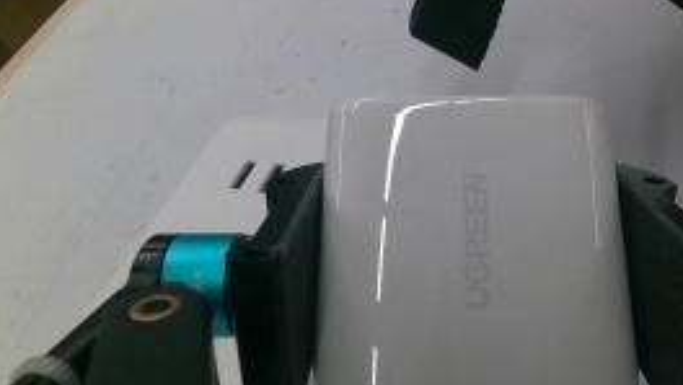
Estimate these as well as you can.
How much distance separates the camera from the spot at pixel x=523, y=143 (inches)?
3.0in
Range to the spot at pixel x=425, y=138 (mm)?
80mm
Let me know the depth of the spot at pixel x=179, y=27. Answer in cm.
40.6cm
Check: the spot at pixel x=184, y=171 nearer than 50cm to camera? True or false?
True
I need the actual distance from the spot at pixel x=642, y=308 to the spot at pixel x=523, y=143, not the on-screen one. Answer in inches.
1.1in
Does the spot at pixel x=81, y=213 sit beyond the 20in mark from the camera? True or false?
False
